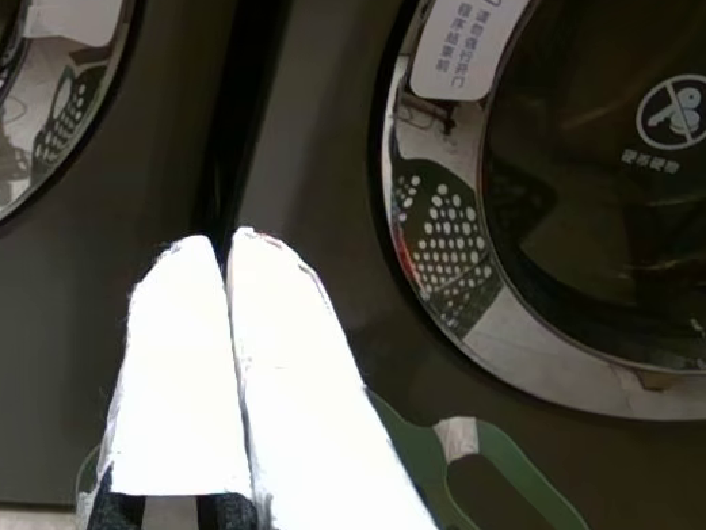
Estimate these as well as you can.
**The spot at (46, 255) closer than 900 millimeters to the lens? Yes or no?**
Yes.

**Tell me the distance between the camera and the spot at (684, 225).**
699 millimeters.

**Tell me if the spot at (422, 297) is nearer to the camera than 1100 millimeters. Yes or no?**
Yes.

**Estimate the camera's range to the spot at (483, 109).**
606 millimeters.

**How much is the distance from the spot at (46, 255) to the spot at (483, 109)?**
338 millimeters.

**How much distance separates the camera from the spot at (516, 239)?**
684 millimeters.

